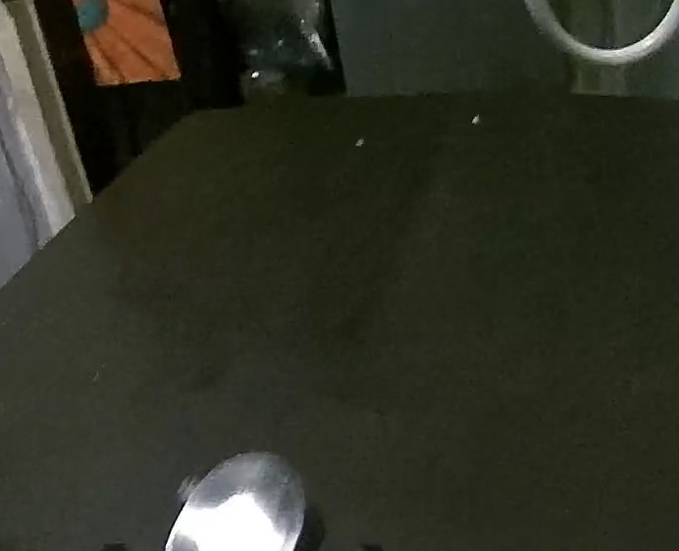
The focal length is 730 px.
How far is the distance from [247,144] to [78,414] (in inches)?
11.35

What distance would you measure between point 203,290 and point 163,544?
153 millimetres

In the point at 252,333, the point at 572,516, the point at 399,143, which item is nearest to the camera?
the point at 572,516

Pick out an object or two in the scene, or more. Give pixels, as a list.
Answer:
- spoon (232, 536)

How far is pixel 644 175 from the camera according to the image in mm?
395

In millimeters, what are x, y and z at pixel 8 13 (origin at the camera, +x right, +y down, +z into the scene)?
(-436, -377, 881)

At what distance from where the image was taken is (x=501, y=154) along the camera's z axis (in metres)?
0.44

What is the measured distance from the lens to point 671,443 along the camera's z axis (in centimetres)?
21.8

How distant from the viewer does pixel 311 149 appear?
48.7 centimetres

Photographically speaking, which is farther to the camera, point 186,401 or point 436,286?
point 436,286

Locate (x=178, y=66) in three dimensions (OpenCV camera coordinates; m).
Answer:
(-0.379, -0.521, 1.703)

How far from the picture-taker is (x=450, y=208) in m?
0.38

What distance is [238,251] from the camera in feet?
1.21

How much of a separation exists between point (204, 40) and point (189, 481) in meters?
1.58

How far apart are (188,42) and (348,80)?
60.3 centimetres

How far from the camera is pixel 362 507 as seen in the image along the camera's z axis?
21.2 cm

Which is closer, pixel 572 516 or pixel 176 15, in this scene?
pixel 572 516

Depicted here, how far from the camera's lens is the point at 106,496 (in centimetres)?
22.8
